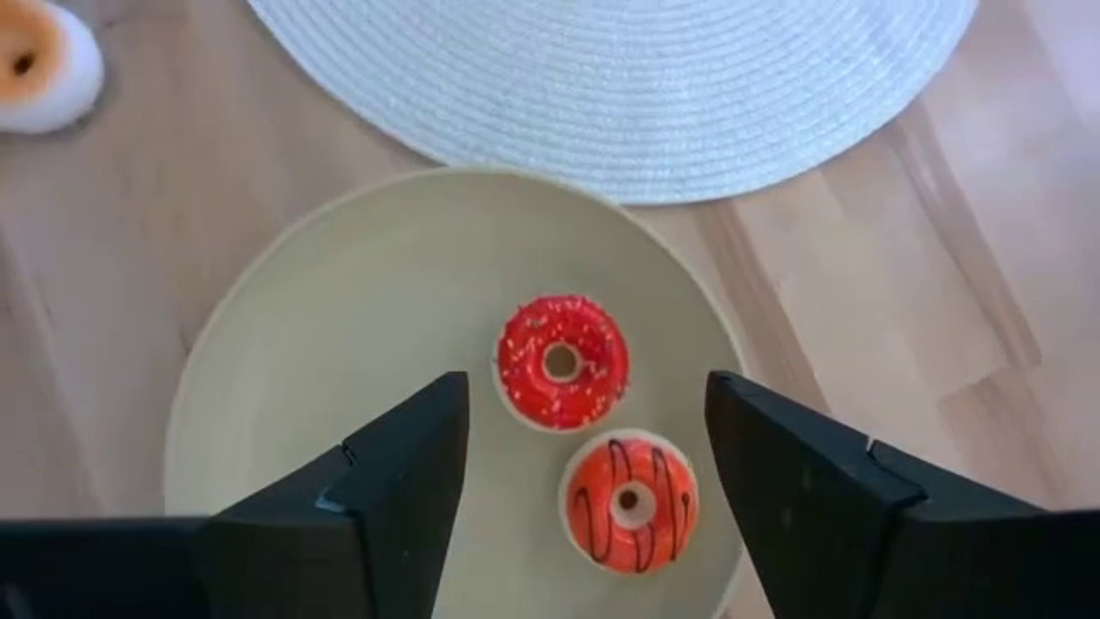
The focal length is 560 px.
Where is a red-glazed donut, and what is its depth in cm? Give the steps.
Location: (562, 361)
Edges: (561, 296), (561, 430)
Span in pixels = 430 − 296 = 134 px
Real span ≈ 4.6 cm
Distance = focal length × real span / span in pixels = 560 × 4.6 / 134 = 19.2 cm
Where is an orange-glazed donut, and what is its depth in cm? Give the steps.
Location: (628, 496)
Edges: (629, 430), (629, 573)
Span in pixels = 573 − 430 = 143 px
Real span ≈ 4.6 cm
Distance = focal length × real span / span in pixels = 560 × 4.6 / 143 = 18.0 cm
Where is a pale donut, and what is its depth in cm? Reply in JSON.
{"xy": [47, 104], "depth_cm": 19.7}
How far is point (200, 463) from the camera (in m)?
0.192
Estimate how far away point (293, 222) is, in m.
0.212
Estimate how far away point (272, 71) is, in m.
0.219
